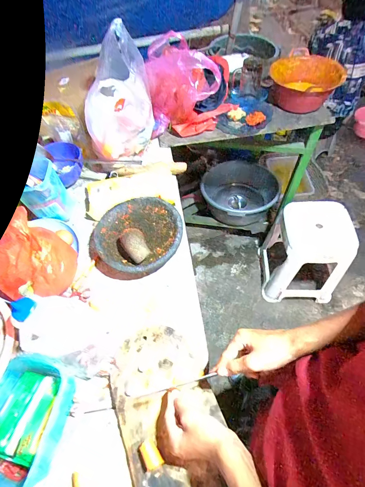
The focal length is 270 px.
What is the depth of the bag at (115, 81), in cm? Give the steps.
Edges: (113, 19), (136, 154)
Real size ≈ 36.6 cm
Size in pixels = √((136 - 113)² + (154 - 19)²) = 137 px
Depth = focal length × real size / size in pixels = 270 × 36.6 / 137 = 72.1 cm
